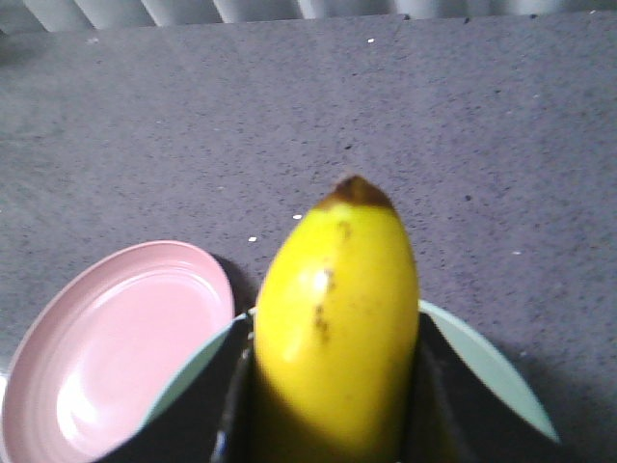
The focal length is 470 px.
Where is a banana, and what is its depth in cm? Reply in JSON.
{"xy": [337, 315], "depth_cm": 8.5}
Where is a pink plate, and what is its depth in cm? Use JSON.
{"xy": [99, 354], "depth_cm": 38.6}
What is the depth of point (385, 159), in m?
0.418
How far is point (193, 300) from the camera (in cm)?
38.1
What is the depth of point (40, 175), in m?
0.600
